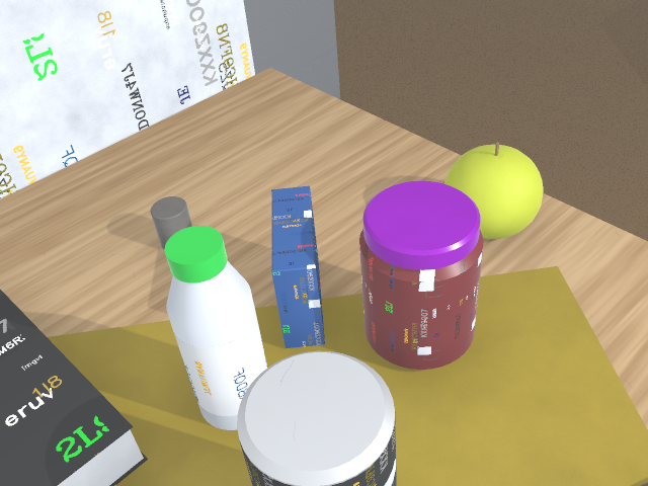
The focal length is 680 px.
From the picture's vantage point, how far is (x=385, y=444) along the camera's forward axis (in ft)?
0.884

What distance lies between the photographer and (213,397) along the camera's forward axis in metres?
0.397

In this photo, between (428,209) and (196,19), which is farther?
(196,19)

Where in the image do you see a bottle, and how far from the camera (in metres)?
(213, 323), 0.357 metres

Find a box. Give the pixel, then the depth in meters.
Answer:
[296, 267], 0.416 meters

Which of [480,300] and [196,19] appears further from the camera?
[196,19]

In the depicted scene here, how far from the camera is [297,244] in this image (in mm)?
432

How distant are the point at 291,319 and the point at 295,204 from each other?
3.10 inches

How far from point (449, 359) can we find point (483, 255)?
0.385 feet

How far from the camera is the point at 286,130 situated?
26.73 inches

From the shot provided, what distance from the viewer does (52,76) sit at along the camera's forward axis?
26.08 inches

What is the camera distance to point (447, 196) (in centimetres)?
40.6

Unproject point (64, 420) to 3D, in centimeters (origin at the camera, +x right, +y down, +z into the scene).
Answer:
(-15.0, 10.2, 39.1)

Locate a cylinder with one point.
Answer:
[170, 218]

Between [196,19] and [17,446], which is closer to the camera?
[17,446]

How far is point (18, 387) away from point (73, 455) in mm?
68

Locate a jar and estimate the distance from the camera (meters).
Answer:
(420,273), 0.383 meters

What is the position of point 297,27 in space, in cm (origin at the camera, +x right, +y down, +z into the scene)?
(-8.9, -71.1, 224.7)

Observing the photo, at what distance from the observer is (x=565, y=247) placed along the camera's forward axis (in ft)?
1.708

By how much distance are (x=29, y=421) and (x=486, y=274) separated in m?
0.322

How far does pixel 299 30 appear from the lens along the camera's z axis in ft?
7.413
